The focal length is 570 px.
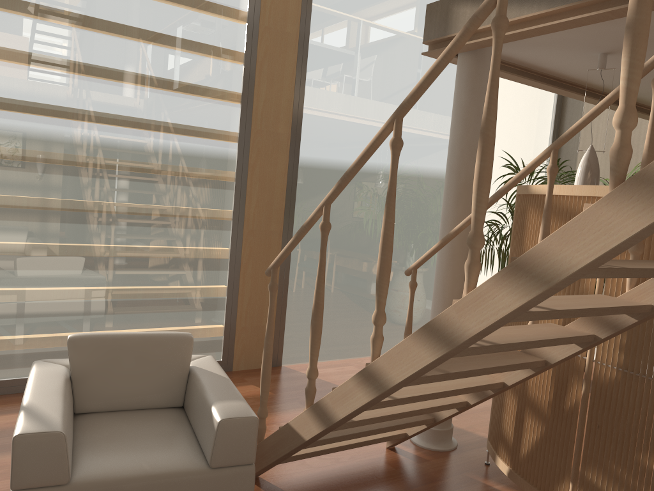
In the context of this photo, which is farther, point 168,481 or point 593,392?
point 593,392

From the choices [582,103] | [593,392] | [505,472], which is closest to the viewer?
[593,392]

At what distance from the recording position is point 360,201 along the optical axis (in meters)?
5.16

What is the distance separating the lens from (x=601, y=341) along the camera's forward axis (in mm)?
2364

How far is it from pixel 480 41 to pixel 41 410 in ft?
9.08

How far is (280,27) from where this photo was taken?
4505 mm

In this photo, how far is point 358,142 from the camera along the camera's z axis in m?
5.07

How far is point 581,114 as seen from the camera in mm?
6351

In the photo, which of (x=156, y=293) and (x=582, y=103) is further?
(x=582, y=103)

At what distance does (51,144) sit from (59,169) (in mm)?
170

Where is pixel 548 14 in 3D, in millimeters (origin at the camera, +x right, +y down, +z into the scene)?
(1085, -1132, 2776)

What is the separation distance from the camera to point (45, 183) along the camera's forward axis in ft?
12.2

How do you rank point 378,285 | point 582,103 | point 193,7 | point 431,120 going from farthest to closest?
point 582,103 → point 431,120 → point 193,7 → point 378,285

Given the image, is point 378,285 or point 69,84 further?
point 69,84

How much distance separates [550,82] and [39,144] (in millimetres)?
3546

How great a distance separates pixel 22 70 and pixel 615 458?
3.92 meters

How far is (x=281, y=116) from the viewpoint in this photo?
4602mm

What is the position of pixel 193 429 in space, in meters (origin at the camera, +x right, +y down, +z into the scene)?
(-0.61, 0.83, 2.57)

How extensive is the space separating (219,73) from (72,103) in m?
1.08

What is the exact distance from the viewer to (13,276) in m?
3.68

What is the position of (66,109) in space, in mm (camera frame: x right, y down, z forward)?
(-1716, -895, 3735)

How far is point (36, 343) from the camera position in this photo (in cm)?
381

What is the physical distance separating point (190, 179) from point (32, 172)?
41.6 inches
